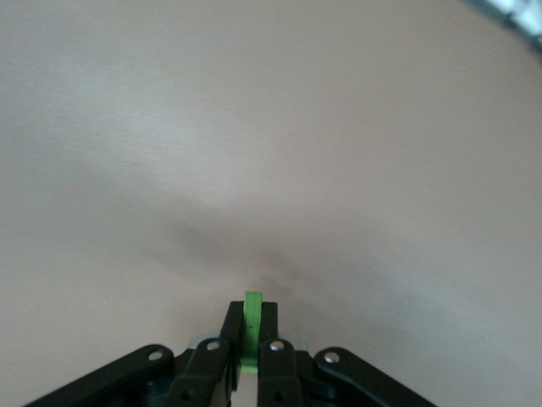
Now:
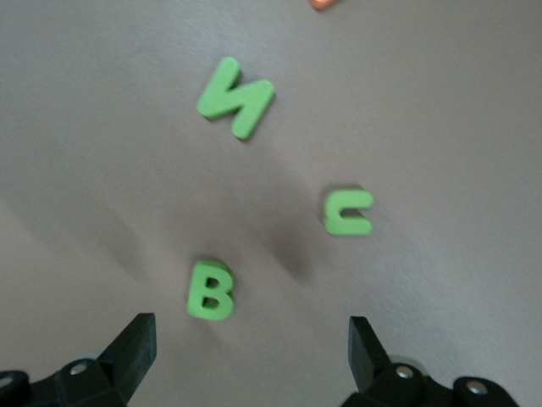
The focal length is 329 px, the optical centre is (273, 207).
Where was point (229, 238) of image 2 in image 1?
out of view
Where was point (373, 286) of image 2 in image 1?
out of view
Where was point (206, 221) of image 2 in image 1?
out of view
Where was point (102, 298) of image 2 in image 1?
out of view
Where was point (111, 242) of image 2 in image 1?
out of view
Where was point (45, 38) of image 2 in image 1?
out of view
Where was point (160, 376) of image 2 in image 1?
out of view
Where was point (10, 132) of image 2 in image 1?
out of view
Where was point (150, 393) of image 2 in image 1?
out of view
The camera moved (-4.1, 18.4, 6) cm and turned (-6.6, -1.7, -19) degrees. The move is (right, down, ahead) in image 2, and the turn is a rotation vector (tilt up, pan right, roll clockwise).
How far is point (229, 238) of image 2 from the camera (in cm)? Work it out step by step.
Match in image 1: out of view, so can't triangulate
Depth by eye ≈ 18.7 cm
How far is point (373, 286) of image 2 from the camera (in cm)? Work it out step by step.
Match in image 1: out of view, so can't triangulate
Depth by eye ≈ 19.1 cm
